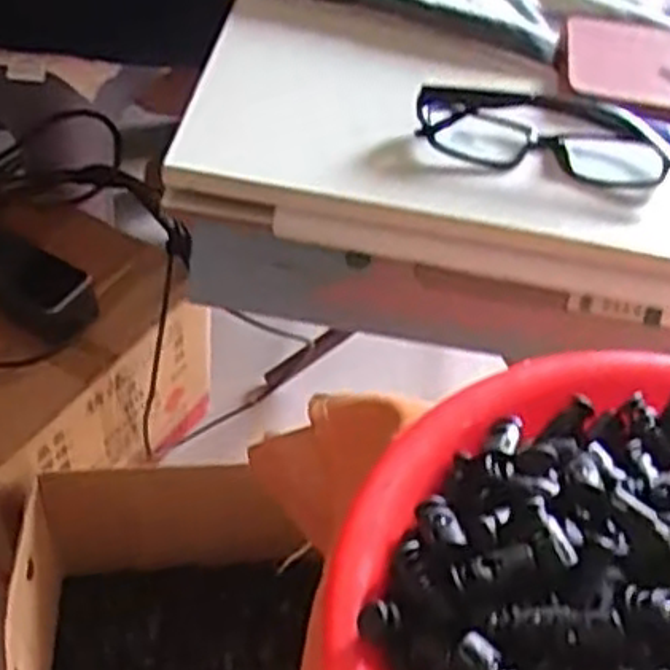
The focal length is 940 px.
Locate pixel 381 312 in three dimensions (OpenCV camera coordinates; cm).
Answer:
(2.9, -1.4, 59.3)

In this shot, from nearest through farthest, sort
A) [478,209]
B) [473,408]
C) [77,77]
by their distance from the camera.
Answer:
[473,408] → [478,209] → [77,77]

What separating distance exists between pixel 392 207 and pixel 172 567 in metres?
0.539

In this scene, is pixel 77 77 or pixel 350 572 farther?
pixel 77 77

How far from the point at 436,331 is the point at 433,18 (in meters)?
0.186

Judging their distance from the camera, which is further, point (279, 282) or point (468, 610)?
point (279, 282)

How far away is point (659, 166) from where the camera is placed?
0.488 m

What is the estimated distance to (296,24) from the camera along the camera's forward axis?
1.825 feet

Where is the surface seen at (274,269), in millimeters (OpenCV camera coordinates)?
(-37, -39, 573)

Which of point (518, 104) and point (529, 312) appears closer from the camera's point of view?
point (518, 104)

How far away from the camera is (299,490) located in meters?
0.438

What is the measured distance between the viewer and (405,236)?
18.23 inches

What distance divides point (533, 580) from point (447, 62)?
33.6 cm

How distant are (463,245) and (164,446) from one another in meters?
0.537

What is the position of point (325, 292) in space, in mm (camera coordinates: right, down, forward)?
(-6, -26, 584)

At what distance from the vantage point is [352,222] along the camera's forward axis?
46.2 cm

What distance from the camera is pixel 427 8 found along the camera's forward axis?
565 millimetres

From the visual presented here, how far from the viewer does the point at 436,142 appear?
1.591 ft

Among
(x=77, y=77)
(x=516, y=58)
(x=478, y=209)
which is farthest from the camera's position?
(x=77, y=77)

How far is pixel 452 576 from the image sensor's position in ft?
0.994

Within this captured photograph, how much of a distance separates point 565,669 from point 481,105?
0.980 ft

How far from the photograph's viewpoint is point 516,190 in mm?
477

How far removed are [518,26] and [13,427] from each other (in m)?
0.467
